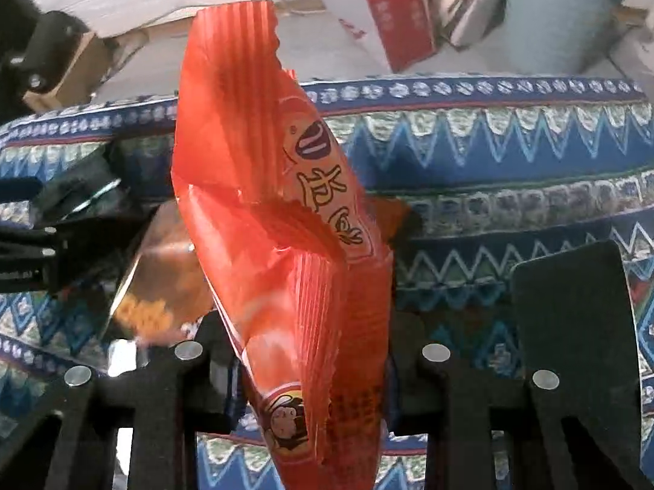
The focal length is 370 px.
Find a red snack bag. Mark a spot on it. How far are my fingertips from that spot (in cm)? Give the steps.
Where the fingertips would meet: pixel (316, 292), depth ≈ 12.9 cm
Red snack bag: pixel (285, 257), depth ≈ 7.7 cm
Ahead = object depth - fingertip depth = 7.7 - 12.9 = -5.2 cm
Right of the fingertips ≈ -0.7 cm
Down from the fingertips ≈ -2.2 cm
Total distance = √(ahead² + right² + down²) = √((-5.2)² + (-0.7)² + (-2.2)²) = 5.7 cm
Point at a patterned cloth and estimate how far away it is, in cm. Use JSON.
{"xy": [510, 160], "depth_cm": 20.4}
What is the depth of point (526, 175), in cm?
20.1
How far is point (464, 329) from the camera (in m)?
0.185
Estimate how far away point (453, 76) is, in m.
0.223
